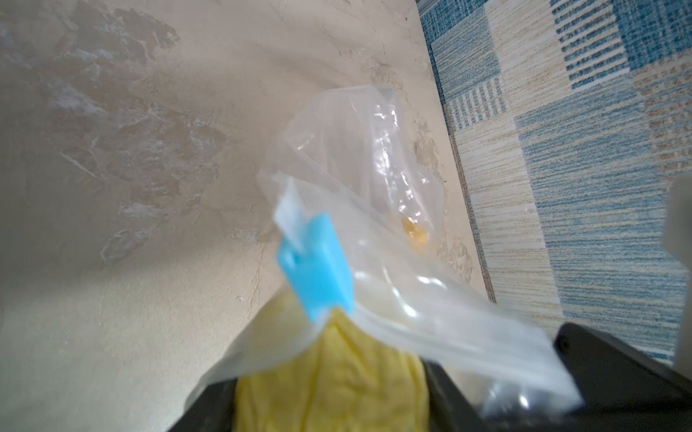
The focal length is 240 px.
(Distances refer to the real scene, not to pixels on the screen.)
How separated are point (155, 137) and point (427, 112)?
0.428 m

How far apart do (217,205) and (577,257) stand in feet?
1.909

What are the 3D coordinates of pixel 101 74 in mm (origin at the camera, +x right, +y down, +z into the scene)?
(-155, -84, 162)

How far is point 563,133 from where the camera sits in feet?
1.363

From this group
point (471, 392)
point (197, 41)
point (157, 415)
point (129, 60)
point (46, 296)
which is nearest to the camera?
point (471, 392)

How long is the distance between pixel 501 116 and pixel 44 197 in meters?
0.626

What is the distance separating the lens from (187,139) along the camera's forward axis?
0.621 ft

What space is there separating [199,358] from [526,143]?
0.582 metres

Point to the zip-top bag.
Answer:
(374, 168)

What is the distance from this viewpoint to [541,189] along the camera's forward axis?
0.450 meters

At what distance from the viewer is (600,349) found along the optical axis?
106 millimetres

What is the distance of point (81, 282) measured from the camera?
0.142 m

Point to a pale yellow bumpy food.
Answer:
(333, 377)

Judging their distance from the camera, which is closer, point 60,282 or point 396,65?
point 60,282

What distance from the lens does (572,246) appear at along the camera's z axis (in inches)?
16.97

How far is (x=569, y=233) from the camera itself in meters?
0.431

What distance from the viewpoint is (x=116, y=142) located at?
0.162 meters

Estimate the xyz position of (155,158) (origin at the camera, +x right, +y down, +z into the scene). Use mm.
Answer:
(-127, -34, 174)

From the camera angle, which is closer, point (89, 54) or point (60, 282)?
point (60, 282)
